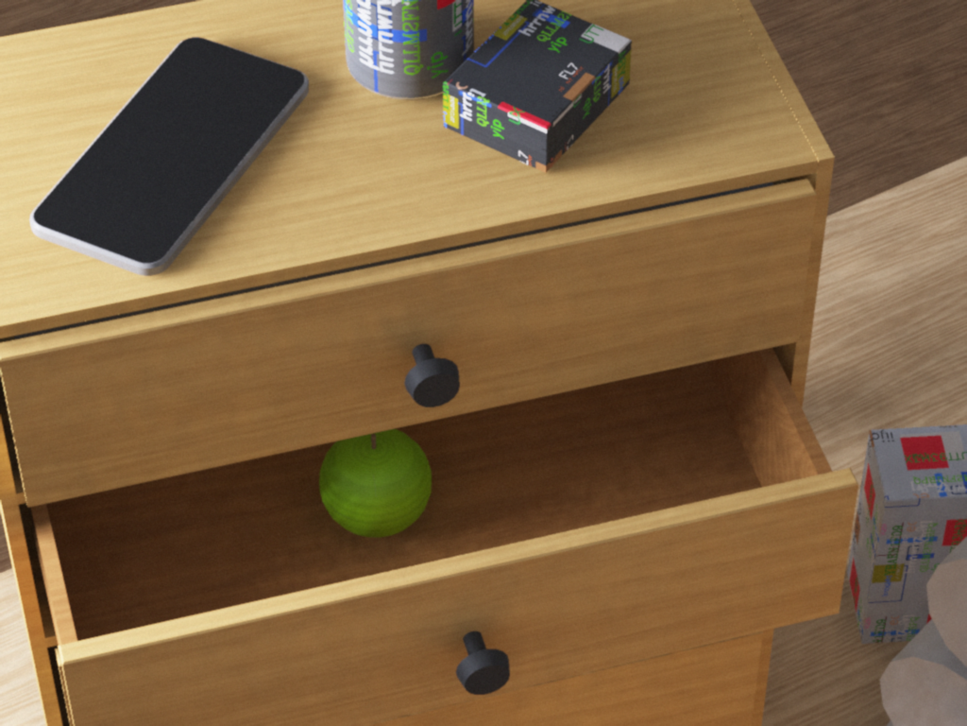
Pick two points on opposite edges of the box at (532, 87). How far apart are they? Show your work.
Real size ≈ 8.5 cm
Endpoints: (481, 142), (592, 24)
Size in the image = sqrt((592 - 481)^2 + (142 - 24)^2) = 162 px
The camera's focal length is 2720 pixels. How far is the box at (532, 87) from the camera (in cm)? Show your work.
Distance from the camera = focal length * real size / size in the image = 2720 * 8.5 / 162 = 142.7 cm
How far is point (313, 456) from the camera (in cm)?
154.3
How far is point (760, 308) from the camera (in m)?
1.410
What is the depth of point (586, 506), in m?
1.518
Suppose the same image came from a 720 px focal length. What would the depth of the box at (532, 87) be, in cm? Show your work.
Distance from the camera = focal length * real size / size in the image = 720 * 8.5 / 162 = 37.8 cm
